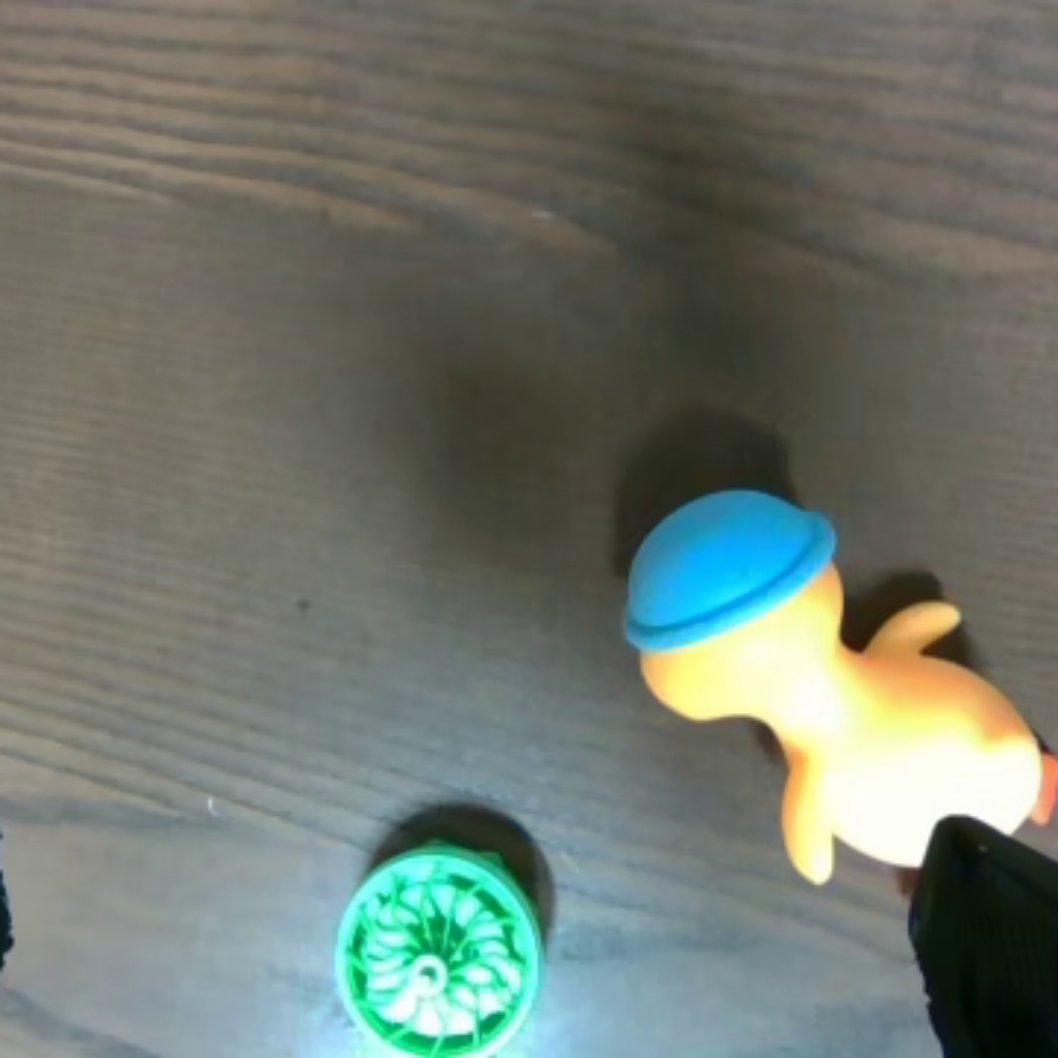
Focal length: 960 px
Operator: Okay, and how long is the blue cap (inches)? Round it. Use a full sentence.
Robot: At full length, the blue cap measures close to 2 in.
